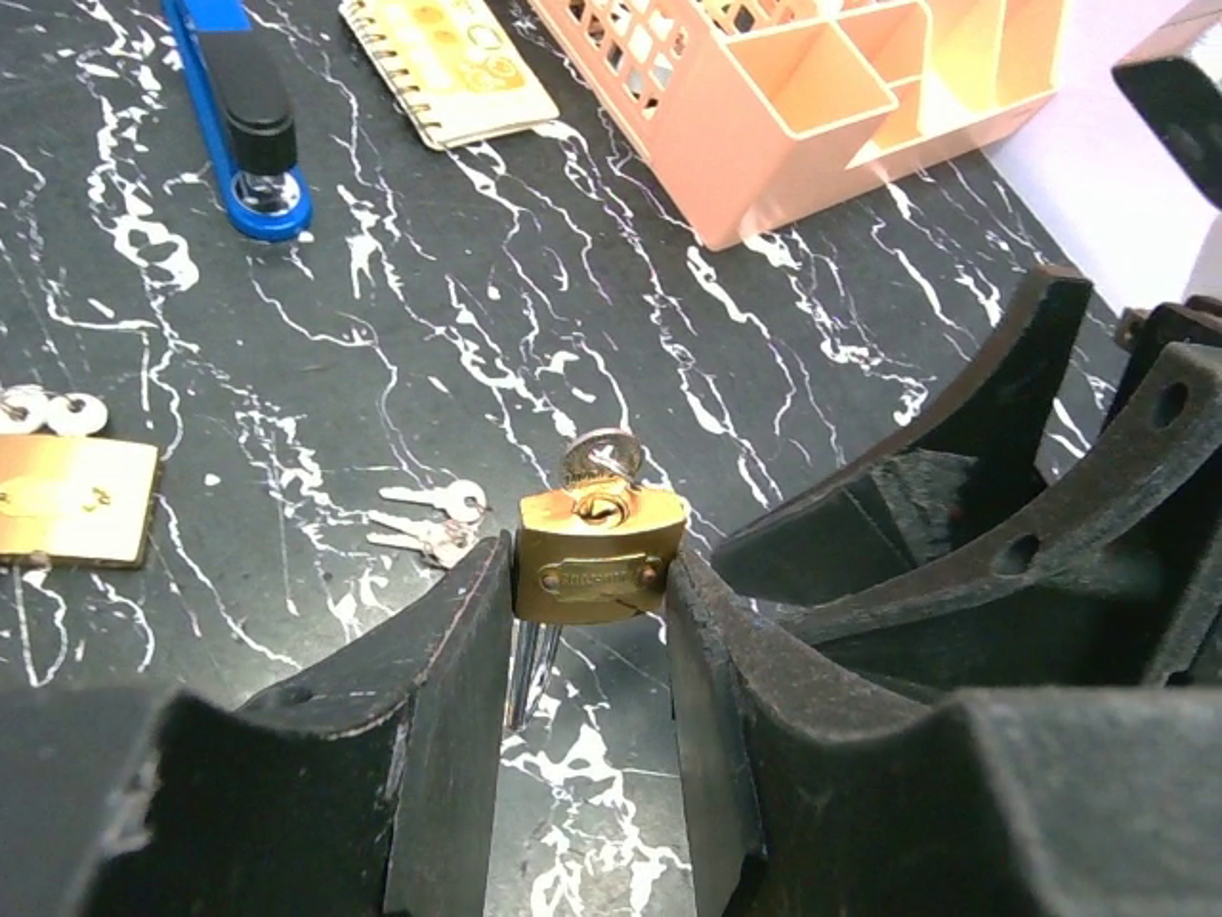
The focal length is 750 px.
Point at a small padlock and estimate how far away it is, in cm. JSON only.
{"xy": [596, 539], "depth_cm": 13.0}
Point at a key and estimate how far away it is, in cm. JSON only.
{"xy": [464, 501], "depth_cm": 32.4}
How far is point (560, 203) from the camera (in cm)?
40.5
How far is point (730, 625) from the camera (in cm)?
9.8
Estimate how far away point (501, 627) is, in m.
0.13
